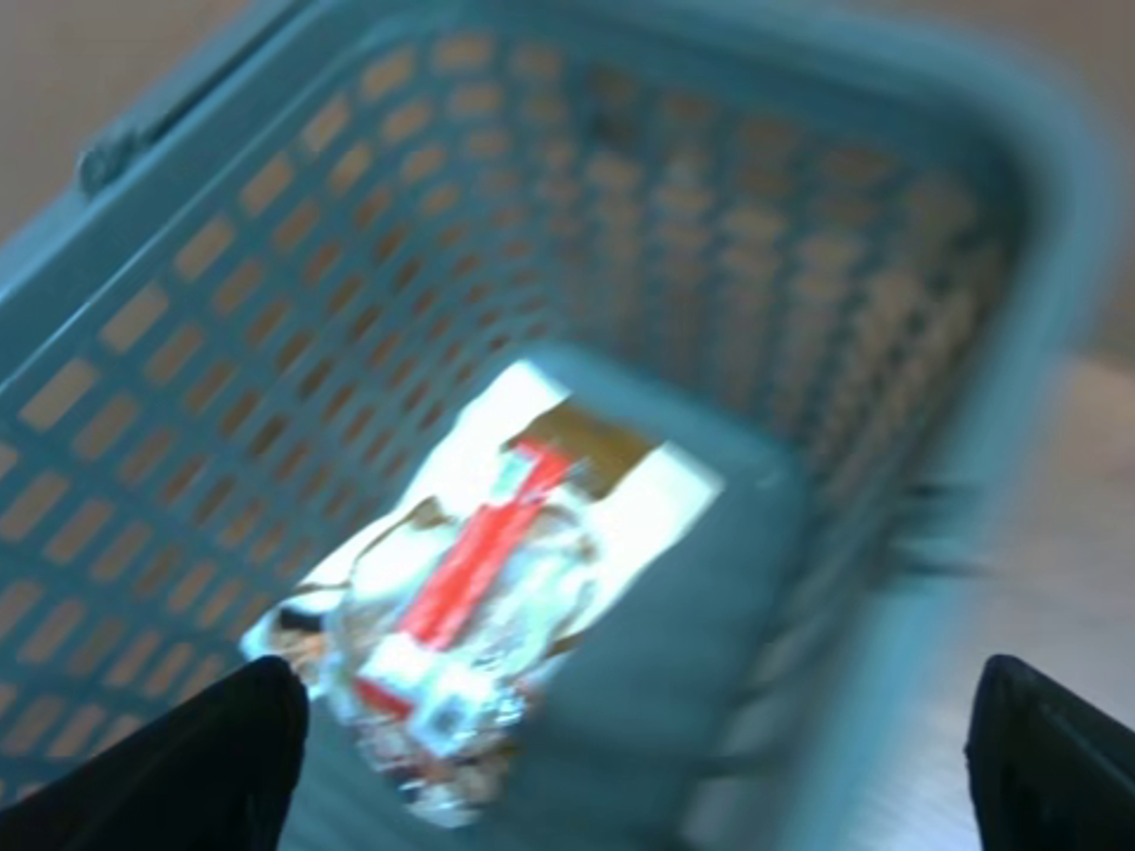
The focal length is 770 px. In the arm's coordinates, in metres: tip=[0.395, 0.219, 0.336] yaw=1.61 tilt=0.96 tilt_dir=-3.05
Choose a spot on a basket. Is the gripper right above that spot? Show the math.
Basket: pixel (755, 209)
Where the gripper would land: (668, 809)
Gap right in the picture ≈ 0.044 m
Gap up in the picture ≈ 0.216 m
Picture right, in the arm's axes = (cos(yaw), sin(yaw)) = (cos(1.61), sin(1.61)) = (-0.039, 0.999)
Picture up, in the arm's axes = (-sin(yaw), cos(yaw)) = (-0.999, -0.039)
Move = gap right × picture right + gap up × picture up = 0.044 × (-0.039, 0.999) + 0.216 × (-0.999, -0.039) = (-0.217, 0.036) m
New position = tip + move = (0.395, 0.219) + (-0.217, 0.036) = (0.178, 0.255) m
Length of the move = √((-0.217)² + 0.036²) = 0.220 m
Lined up (within 0.02 m)? 0.220 ≥ 0.02, so no
